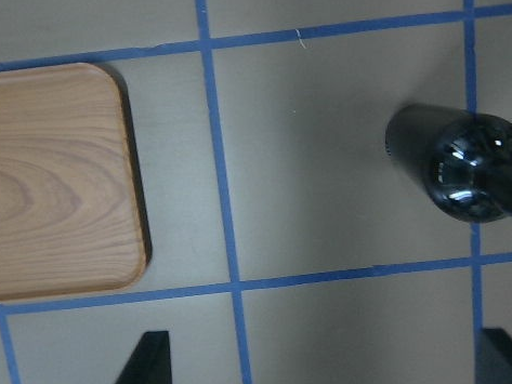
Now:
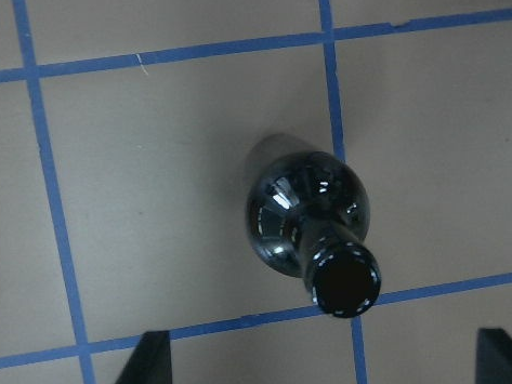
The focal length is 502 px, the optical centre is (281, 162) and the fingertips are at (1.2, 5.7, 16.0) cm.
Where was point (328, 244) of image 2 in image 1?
out of view
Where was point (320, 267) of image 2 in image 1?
out of view
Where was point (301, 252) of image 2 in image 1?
[499, 195]
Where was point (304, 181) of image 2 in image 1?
[481, 140]
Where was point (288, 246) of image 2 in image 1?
[477, 191]
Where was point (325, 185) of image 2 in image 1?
[499, 143]
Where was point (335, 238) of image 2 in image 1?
out of view
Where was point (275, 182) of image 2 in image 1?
[452, 142]
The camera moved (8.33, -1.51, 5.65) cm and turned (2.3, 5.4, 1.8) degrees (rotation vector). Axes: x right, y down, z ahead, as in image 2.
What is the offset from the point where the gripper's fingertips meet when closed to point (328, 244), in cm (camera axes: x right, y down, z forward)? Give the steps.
Match in image 1: out of view, so can't triangulate
Estimated depth ≈ 19.6 cm
Right of the camera = (x − centre x) × depth ÷ focal length = (328 − 281) × 19.6 ÷ 502 = 1.8 cm
Down from the camera = (y − centre y) × depth ÷ focal length = (244 − 162) × 19.6 ÷ 502 = 3.2 cm
From the fingertips = (right, down, depth) − fingertips = (1.8, 3.2, 19.6) − (1.2, 5.7, 16.0) = (0.6, -2.5, 3.6) cm
Between the fingers? no
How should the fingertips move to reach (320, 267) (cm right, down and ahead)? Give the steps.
Match in image 1: out of view, so can't triangulate
Estimated depth ≈ 18.7 cm
Right of the camera = (x − centre x) × depth ÷ focal length = (320 − 281) × 18.7 ÷ 502 = 1.5 cm
Down from the camera = (y − centre y) × depth ÷ focal length = (267 − 162) × 18.7 ÷ 502 = 3.9 cm
From the fingertips = (right, down, depth) − fingertips = (1.5, 3.9, 18.7) − (1.2, 5.7, 16.0) = (0.3, -1.8, 2.7) cm
Between the fingers? no
